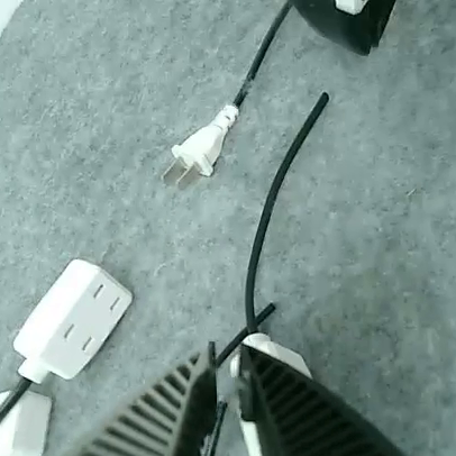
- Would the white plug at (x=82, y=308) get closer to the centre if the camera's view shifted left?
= yes
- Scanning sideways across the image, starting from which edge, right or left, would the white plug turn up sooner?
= left
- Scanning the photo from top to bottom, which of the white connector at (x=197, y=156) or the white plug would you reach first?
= the white connector
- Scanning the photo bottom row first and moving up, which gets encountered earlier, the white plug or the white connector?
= the white plug
